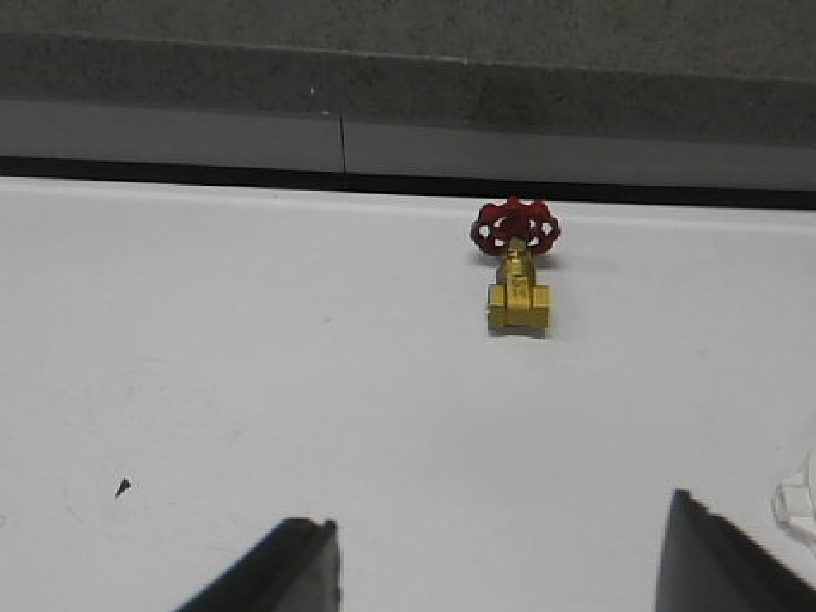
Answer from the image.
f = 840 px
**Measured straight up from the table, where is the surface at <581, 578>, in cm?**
Its height is 0.0 centimetres.

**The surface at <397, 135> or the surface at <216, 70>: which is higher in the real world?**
The surface at <216, 70> is higher.

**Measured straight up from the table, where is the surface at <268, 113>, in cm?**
Its height is 5.2 centimetres.

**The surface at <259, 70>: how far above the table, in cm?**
It's 8.4 centimetres up.

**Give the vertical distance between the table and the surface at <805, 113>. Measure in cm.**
It's 7.4 centimetres up.

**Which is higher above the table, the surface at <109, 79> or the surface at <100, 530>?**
The surface at <109, 79> is higher.

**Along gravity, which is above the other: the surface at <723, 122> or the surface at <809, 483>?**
It's the surface at <723, 122>.

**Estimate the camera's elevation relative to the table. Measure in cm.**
It's 34.3 centimetres up.

